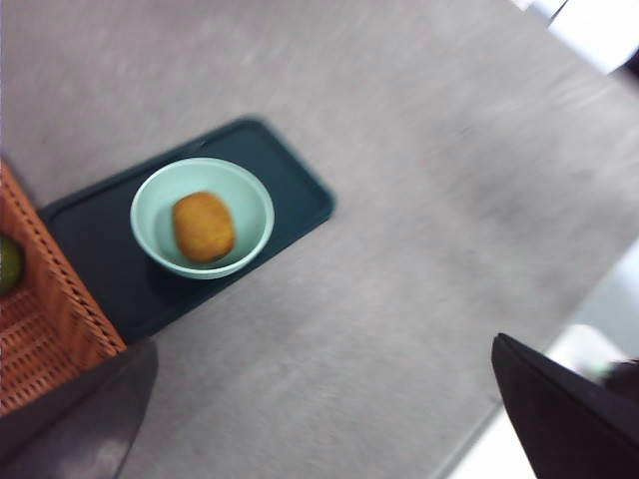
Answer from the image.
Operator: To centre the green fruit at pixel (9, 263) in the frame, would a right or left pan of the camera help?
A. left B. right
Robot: A
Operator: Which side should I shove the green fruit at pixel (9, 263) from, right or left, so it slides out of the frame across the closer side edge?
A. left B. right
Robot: B
